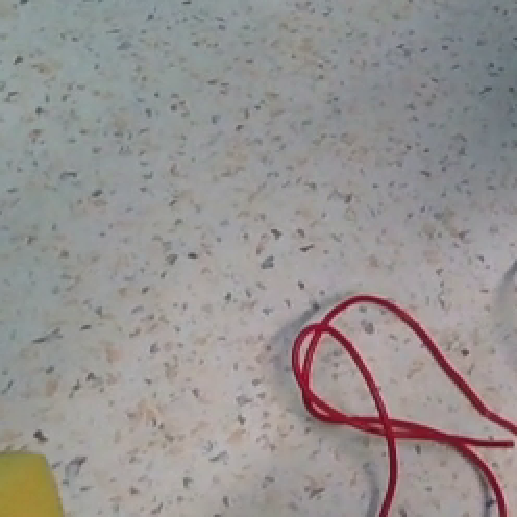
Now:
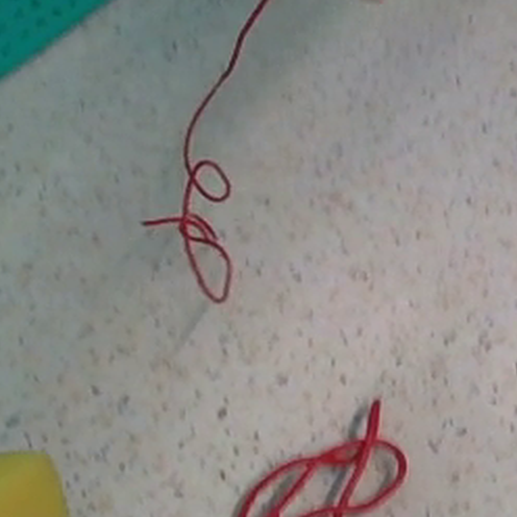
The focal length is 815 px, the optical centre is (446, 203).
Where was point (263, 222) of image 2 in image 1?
[336, 227]
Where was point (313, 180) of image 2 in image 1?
[418, 182]
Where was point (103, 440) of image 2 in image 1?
out of view
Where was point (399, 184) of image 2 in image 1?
out of view
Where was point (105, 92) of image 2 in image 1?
out of view
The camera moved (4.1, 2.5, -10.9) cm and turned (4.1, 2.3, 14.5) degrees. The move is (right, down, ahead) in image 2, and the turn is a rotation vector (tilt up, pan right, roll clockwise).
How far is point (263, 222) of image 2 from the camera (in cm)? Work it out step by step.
In image 1: (336, 227)
Lens distortion: small
Without the rotation = (336, 227) rotated by (-4.1, -2.3, -14.5) degrees = (319, 317)
Parallax in y = 317 - 222 = 95 px
Pixels from centre = 317 - 203 = 114 px
Depth = (focal length * move down - pixels from centre * move ahead) / parallax = (815 * 2.5 - 114 * (-10.9)) / 95 = (2037.5 - (-1242.6)) / 95 = 3280.1 / 95 = 34.5 cm
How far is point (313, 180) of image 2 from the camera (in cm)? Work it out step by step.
In image 1: (418, 182)
Lens distortion: small
Without the rotation = (418, 182) rotated by (-4.1, -2.3, -14.5) degrees = (388, 252)
Parallax in x = 388 - 313 = 75 px
Pixels from centre = 388 - 446 = -58 px
Depth = (focal length * move right - pixels from centre * move ahead) / parallax = (815 * 4.1 - (-58) * (-10.9)) / 75 = (3341.5 - 632.2) / 75 = 2709.3 / 75 = 36.1 cm
